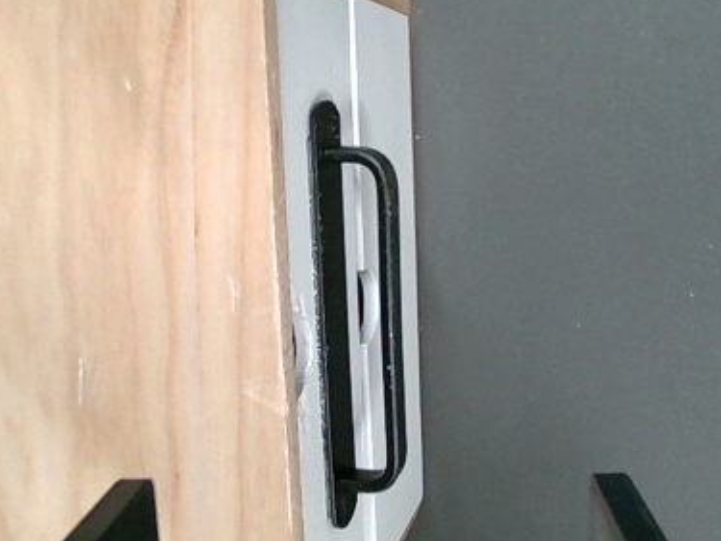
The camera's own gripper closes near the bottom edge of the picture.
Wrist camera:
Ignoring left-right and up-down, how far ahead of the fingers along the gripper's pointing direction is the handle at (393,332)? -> Approximately 0.225 m.
